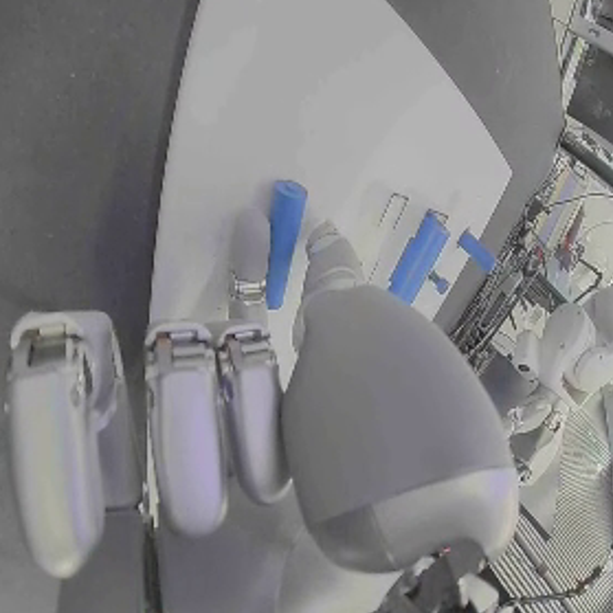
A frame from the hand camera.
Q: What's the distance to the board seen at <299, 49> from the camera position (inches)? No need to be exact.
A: 4
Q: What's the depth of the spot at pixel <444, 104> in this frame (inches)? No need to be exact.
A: 6
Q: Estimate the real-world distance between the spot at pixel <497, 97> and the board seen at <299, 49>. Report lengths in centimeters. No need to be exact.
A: 21
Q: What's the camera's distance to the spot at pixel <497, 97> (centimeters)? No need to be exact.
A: 20
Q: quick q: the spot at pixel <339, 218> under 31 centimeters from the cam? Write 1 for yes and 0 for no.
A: 1
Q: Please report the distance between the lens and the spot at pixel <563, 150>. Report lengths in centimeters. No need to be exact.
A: 47
